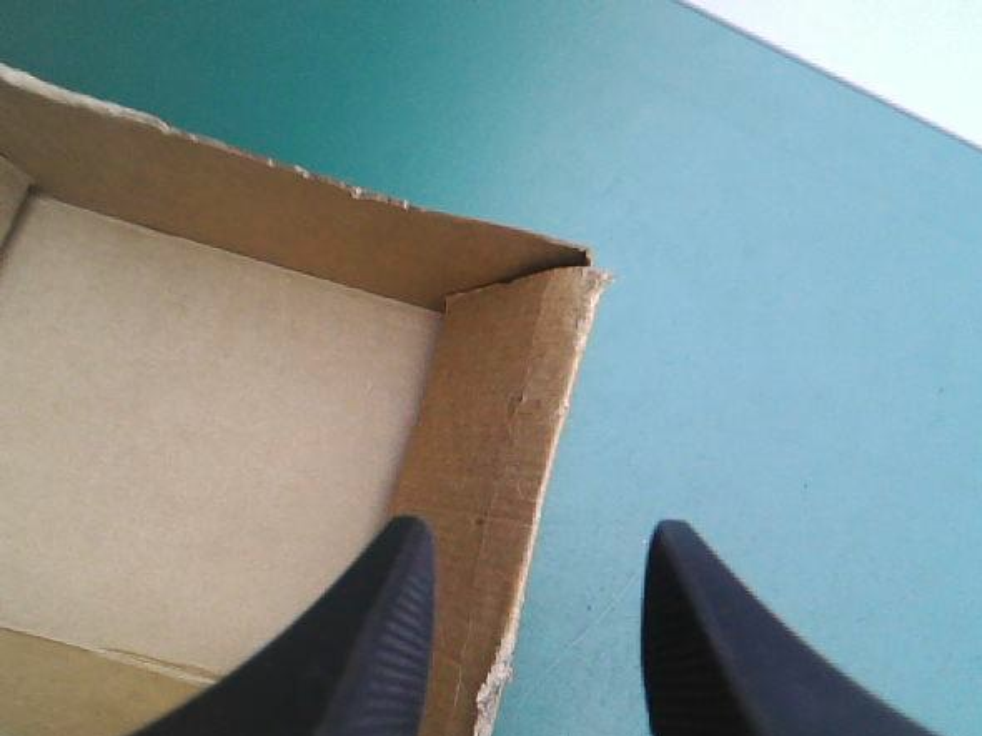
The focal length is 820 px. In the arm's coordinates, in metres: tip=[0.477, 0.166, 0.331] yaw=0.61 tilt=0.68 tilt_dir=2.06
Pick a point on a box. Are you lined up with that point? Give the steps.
Box: at (263, 358)
Going straight down, the gripper lands at: (472, 610)
Gap right in the image: about -0.095 m
Gap up in the image: about 0.103 m
Image right, in the arm's axes = (cos(yaw), sin(yaw)) = (cos(0.61), sin(0.61)) = (0.820, 0.573)
Image up, in the arm's axes = (-sin(yaw), cos(yaw)) = (-0.573, 0.820)
Move = gap right * image right + gap up * image up = -0.095 * (0.820, 0.573) + 0.103 * (-0.573, 0.820) = (-0.137, 0.030) m
Goal = tip + move = (0.477, 0.166) + (-0.137, 0.030) = (0.340, 0.196) m
Distance to move = sqrt((-0.137)^2 + 0.030^2) = 0.140 m
Lined up (within 0.02 m)? 0.140 >= 0.02, so no
